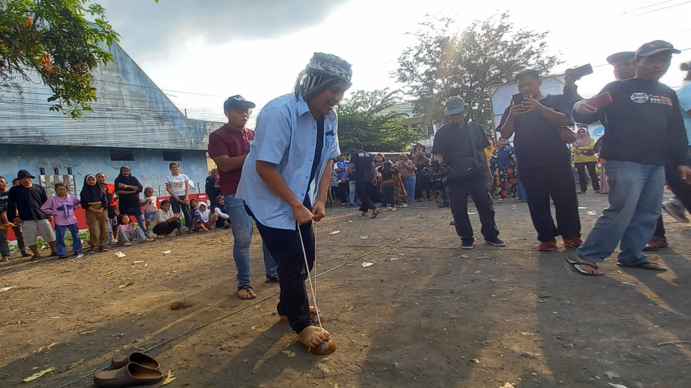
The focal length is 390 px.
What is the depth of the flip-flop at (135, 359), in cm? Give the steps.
Endpoints: (110, 363), (159, 363)
Real span ≈ 27.5 cm
Span in pixels = 159 - 110 = 49 px
Distance = focal length × real span / span in pixels = 390 × 27.5 / 49 = 218.9 cm
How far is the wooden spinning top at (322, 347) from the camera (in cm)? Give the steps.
Endpoints: (312, 353), (335, 343)
Real span ≈ 14.4 cm
Span in pixels = √((335 - 312)² + (353 - 343)²) = 25 px
Distance = focal length × real span / span in pixels = 390 × 14.4 / 25 = 224.6 cm
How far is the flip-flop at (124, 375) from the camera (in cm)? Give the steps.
Endpoints: (93, 381), (162, 372)
Real span ≈ 37.0 cm
Span in pixels = √((162 - 93)² + (381 - 372)²) = 70 px
Distance = focal length × real span / span in pixels = 390 × 37.0 / 70 = 206.1 cm
